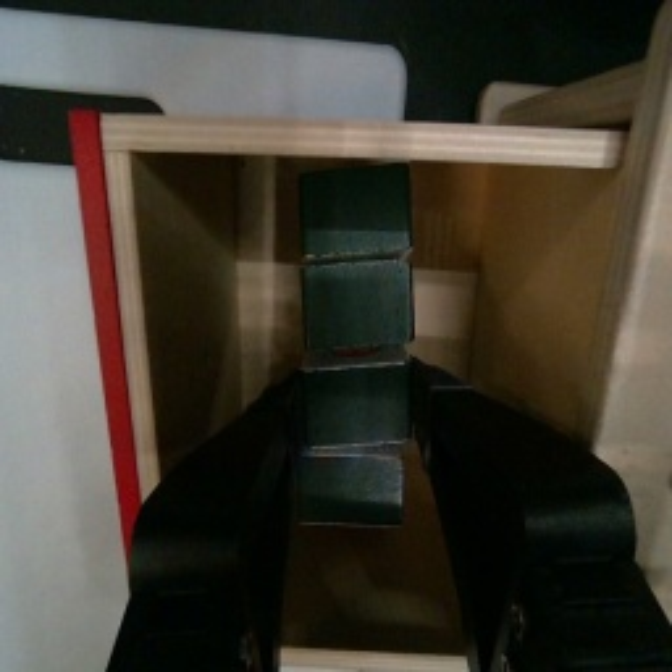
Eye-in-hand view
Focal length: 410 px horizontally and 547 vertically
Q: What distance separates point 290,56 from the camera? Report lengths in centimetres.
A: Close to 18.1 centimeters.
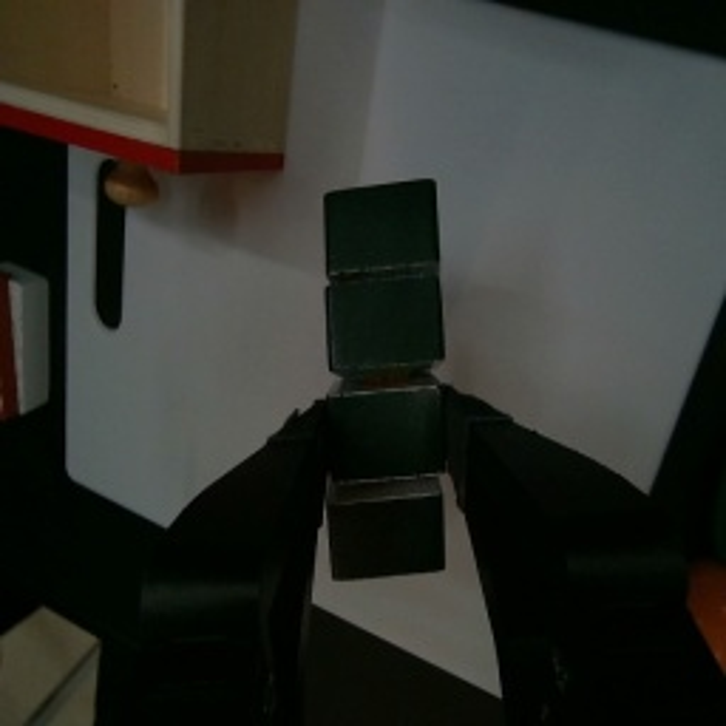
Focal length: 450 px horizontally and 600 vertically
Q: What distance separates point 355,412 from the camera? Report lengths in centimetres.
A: Close to 12.0 centimeters.
